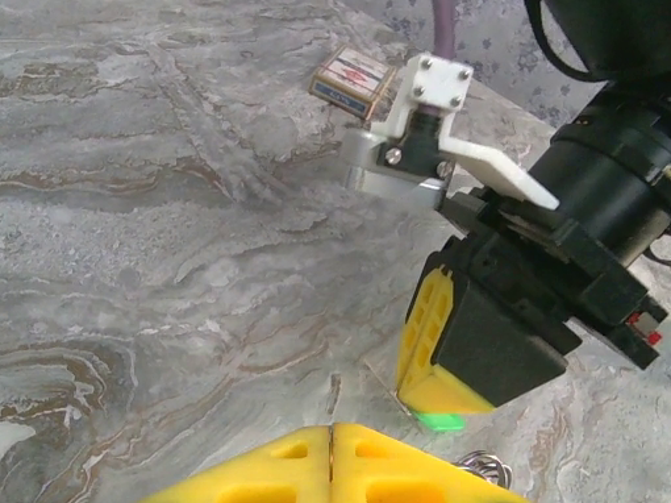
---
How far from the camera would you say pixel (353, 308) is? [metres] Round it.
Around 0.31 metres.
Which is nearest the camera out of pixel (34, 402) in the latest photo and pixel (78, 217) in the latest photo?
Pixel (34, 402) in the latest photo is the nearer one.
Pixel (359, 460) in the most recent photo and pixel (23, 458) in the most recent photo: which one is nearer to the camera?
Pixel (359, 460) in the most recent photo is nearer.
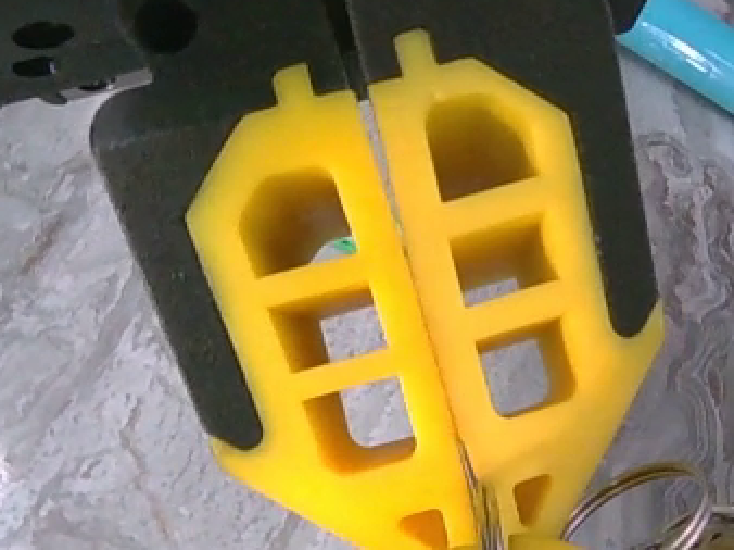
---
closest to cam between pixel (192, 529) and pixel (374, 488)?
It's pixel (374, 488).
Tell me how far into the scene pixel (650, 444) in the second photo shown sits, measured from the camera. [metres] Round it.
I'd say 0.28 metres.
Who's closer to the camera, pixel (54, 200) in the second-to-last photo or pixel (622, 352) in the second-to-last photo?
Pixel (622, 352) in the second-to-last photo is closer to the camera.
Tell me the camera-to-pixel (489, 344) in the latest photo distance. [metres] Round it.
Roughly 0.09 metres.
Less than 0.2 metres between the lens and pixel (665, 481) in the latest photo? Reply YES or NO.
NO
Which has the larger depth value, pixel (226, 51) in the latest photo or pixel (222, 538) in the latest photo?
Pixel (222, 538) in the latest photo is further away.
